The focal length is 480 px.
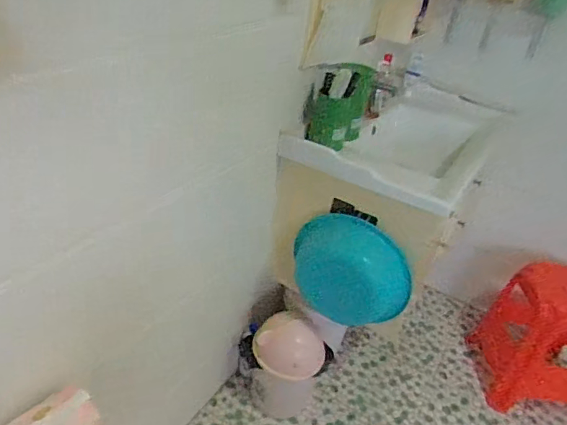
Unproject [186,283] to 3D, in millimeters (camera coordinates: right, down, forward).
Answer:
(-303, 220, 1484)

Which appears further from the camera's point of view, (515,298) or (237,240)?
(515,298)

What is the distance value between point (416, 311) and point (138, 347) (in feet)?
3.978

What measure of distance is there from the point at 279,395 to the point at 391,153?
3.114ft

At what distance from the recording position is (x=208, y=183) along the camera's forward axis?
1.409m

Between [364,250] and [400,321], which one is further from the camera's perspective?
[400,321]

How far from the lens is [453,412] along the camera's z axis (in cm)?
172.6

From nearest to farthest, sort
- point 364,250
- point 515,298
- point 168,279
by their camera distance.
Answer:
point 364,250
point 168,279
point 515,298

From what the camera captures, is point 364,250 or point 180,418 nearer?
point 364,250

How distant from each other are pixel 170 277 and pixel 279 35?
2.525 ft

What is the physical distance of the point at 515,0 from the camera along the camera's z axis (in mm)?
1570

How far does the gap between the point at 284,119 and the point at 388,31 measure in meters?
0.549

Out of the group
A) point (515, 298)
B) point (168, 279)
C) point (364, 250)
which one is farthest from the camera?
point (515, 298)

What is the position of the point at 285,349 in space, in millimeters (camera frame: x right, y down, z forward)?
(6, 408, 1451)

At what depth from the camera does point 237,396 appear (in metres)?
1.608

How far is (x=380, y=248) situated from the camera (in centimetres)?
129.5

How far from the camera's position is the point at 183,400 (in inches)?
59.43

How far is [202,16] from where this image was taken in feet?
3.937

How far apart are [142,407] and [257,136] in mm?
875

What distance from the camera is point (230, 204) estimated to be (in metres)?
1.444

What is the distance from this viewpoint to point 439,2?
1.743 m

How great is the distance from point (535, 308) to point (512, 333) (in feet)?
0.439

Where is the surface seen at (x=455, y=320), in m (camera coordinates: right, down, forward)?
(0.715, 0.453, 2.089)
